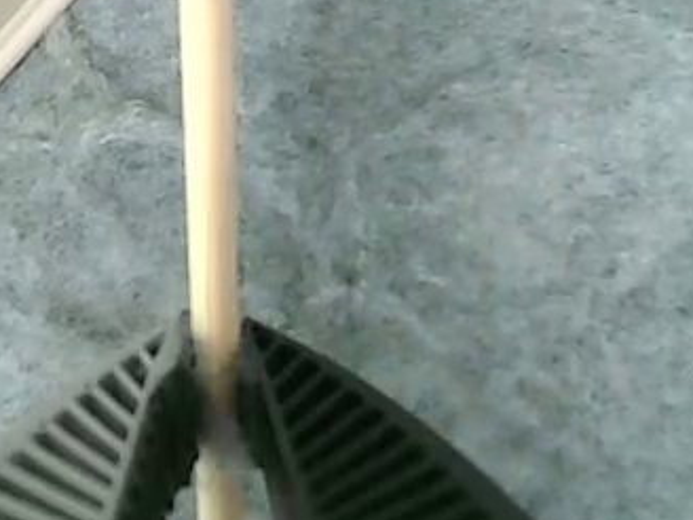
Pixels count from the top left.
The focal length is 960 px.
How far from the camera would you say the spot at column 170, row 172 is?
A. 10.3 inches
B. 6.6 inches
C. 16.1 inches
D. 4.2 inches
B.
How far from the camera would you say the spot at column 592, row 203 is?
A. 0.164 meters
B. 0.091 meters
A.
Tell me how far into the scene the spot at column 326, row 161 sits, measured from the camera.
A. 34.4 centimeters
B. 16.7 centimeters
B.
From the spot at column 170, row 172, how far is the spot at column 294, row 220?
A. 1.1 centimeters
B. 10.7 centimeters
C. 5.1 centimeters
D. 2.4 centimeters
D.
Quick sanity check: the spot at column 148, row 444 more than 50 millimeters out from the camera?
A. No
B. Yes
B.
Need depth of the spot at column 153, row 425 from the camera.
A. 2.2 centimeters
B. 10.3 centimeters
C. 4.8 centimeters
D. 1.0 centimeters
B.
